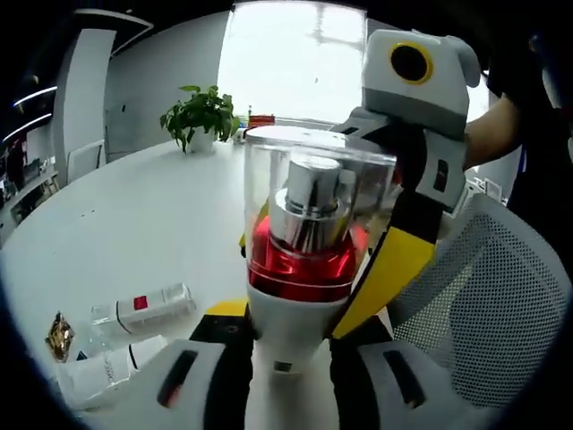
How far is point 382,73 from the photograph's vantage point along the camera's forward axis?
0.085 meters

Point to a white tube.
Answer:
(107, 372)

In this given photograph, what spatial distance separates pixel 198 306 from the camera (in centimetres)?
16.3

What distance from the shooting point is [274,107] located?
2071 mm

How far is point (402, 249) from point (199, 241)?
0.265 m

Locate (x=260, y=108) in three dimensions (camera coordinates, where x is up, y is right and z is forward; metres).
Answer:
(1.314, -0.385, 2.078)

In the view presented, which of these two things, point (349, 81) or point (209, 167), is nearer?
point (209, 167)

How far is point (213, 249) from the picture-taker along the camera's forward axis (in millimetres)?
245

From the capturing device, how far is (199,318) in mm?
152

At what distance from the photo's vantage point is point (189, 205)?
0.343m

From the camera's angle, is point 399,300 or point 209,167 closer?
point 399,300

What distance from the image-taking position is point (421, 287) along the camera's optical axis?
16.4cm

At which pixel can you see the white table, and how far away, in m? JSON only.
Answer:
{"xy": [152, 224], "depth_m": 0.270}

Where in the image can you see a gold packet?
[61,335]

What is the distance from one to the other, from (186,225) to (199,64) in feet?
8.629

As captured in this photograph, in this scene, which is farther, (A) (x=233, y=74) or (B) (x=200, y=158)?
(A) (x=233, y=74)

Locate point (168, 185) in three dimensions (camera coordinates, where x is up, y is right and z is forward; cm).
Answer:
(7.4, -31.9, 41.7)

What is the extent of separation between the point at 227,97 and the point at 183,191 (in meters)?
0.697

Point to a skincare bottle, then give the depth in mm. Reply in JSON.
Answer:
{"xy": [300, 260], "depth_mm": 62}

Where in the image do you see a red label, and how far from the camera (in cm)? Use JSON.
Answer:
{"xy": [140, 303], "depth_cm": 11.8}

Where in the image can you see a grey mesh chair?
(488, 305)

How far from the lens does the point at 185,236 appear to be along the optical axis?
0.853 feet

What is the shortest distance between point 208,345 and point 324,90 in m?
2.474
